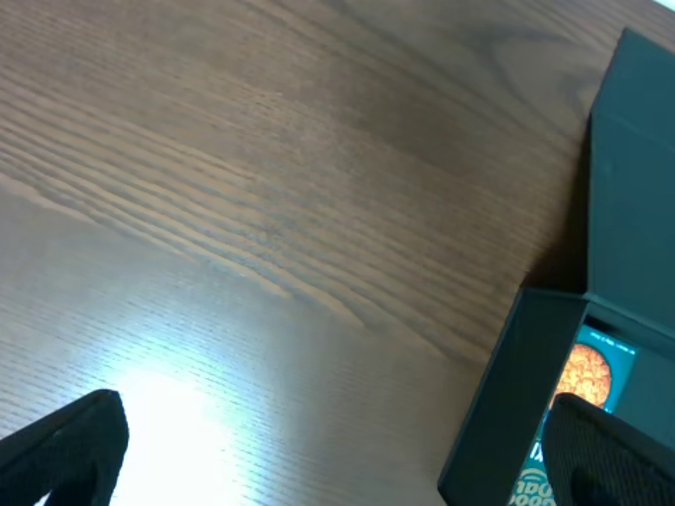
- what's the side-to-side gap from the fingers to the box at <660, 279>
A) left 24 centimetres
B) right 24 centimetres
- B)
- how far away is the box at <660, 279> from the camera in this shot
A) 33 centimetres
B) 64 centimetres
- A)
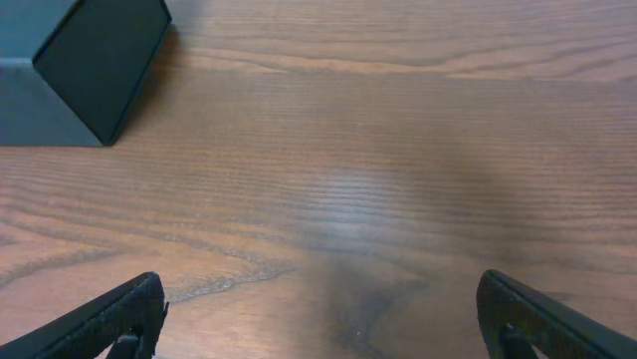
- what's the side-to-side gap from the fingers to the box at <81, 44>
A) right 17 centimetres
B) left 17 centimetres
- B)
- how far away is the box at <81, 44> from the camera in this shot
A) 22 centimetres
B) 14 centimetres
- A)
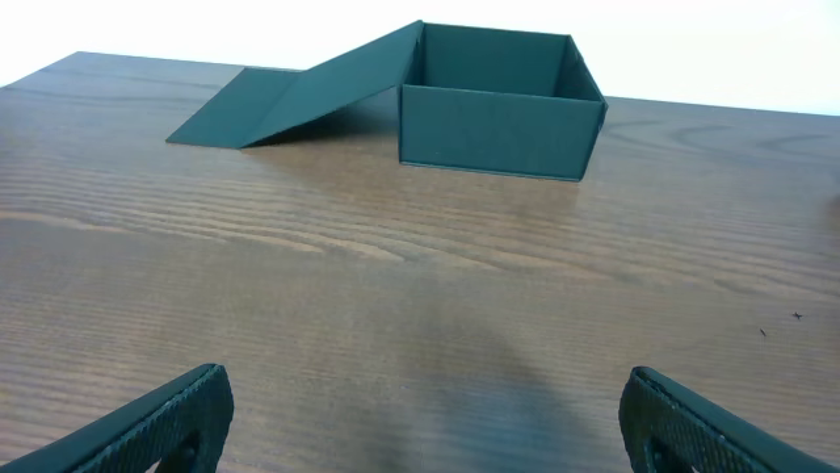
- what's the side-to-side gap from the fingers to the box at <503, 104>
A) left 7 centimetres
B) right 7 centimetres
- B)
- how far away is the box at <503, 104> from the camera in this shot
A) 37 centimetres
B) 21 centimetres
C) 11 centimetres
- A)
